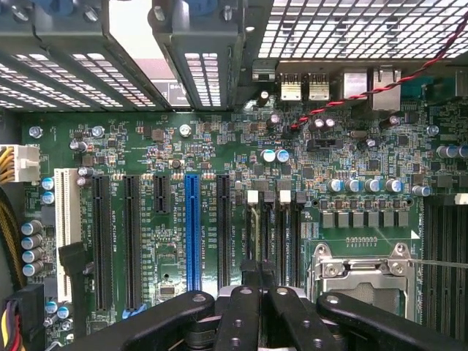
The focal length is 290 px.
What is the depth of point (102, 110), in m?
0.190
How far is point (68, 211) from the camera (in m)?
0.181
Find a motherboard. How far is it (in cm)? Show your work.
Position in the image: (171, 197)
Endpoints: (29, 229), (423, 211)
Size in pixels = √((423 − 29)² + (229 − 211)²) = 394 px
Physical size ≈ 26.7 cm
Distance = focal length × physical size / size in pixels = 290 × 26.7 / 394 = 19.7 cm
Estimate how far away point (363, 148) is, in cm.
19.7
